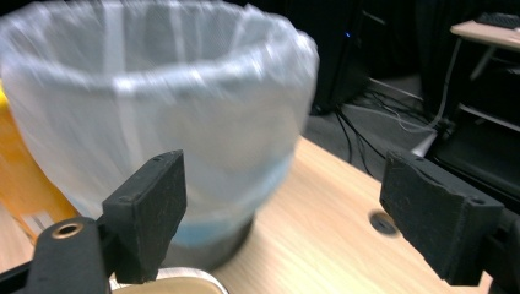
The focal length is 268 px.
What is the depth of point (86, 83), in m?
0.147
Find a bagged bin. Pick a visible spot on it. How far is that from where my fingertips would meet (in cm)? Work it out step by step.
Where the fingertips would meet: pixel (280, 161), depth ≈ 11.2 cm
Bagged bin: pixel (153, 115), depth ≈ 15.6 cm
Ahead = object depth − fingertip depth = 15.6 − 11.2 = 4.4 cm
Right of the fingertips ≈ -7.1 cm
Down from the fingertips ≈ -2.5 cm
Distance = √(ahead² + right² + down²) = √(4.4² + (-7.1)² + (-2.5)²) = 8.7 cm
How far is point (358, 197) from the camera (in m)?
0.467
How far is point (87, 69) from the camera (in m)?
0.286
